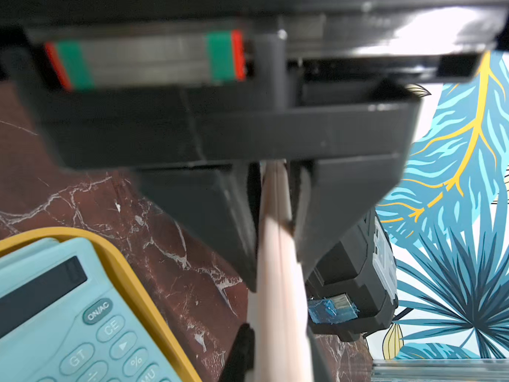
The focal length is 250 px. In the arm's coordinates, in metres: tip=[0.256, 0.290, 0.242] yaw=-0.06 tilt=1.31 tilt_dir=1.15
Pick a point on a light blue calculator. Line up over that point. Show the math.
Light blue calculator: pixel (43, 341)
Where the gripper would land: (108, 363)
Error right in the image ≈ -0.037 m
Error up in the image ≈ 0.007 m
Image right, in the arm's axes = (cos(yaw), sin(yaw)) = (cos(-0.06), sin(-0.06)) = (0.998, -0.060)
Image up, in the arm's axes = (-sin(yaw), cos(yaw)) = (0.060, 0.998)
Move = error right × image right + error up × image up = -0.037 × (0.998, -0.060) + 0.007 × (0.060, 0.998) = (-0.037, 0.009) m
Target = tip + move = (0.256, 0.290) + (-0.037, 0.009) = (0.219, 0.299) m
Length of the move = √((-0.037)² + 0.009²) = 0.038 m
Already lined up (within 0.02 m)? 0.038 ≥ 0.02, so no
